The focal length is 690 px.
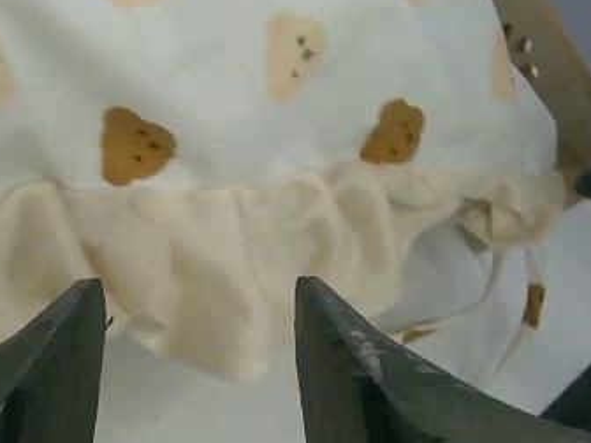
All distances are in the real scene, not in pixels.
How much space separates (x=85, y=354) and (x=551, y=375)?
484 millimetres

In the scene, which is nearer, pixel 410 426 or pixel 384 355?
pixel 410 426

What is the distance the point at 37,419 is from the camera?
85 millimetres

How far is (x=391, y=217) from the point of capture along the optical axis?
0.354 m

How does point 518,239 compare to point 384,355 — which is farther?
point 518,239

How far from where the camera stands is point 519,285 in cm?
52.3

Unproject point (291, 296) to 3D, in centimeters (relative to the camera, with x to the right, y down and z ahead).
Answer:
(-0.3, 3.5, 32.7)

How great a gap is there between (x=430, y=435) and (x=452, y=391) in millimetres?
20

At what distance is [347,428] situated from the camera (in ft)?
0.311

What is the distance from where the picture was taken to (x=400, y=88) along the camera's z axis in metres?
0.328

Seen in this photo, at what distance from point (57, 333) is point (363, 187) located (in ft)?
0.805

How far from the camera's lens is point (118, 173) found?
11.04 inches

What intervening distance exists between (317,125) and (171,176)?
0.070 m

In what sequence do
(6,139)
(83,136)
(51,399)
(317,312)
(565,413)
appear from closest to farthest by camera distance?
(51,399)
(317,312)
(6,139)
(83,136)
(565,413)

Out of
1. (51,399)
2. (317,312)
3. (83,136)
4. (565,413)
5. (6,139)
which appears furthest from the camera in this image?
(565,413)

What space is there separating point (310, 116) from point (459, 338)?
0.886 ft

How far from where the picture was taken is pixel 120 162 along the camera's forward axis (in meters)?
0.279

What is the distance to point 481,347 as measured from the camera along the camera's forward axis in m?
0.518

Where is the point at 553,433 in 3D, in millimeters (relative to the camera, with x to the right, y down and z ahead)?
(26, 21, 73)

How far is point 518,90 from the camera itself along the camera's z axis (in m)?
0.385

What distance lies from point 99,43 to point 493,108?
220mm

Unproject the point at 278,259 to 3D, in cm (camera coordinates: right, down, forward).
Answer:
(-0.9, 1.7, 32.3)

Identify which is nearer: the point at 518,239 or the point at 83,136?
the point at 83,136
